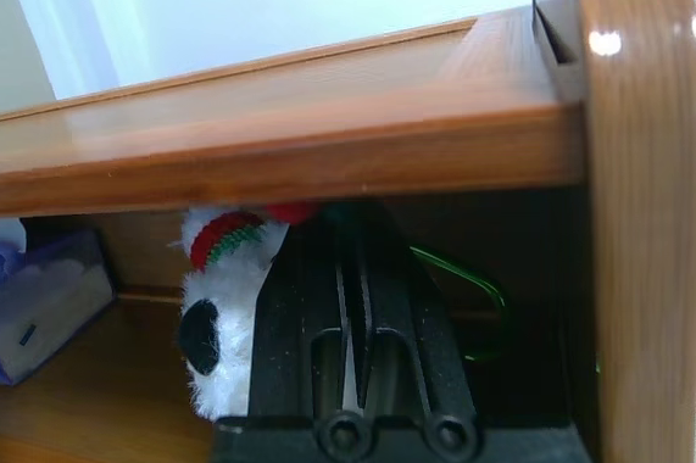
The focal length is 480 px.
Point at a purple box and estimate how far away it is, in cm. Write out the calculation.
Position in the image: (1, 302)
Edges: (9, 244), (19, 382)
Size in the image = √((19 − 9)² + (382 − 244)²) = 138 px
Real size ≈ 9.4 cm
Distance = focal length × real size ÷ size in the image = 480 × 9.4 ÷ 138 = 32.7 cm
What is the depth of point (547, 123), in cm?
6.7
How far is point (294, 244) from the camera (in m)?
0.089
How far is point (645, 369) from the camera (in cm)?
6.1
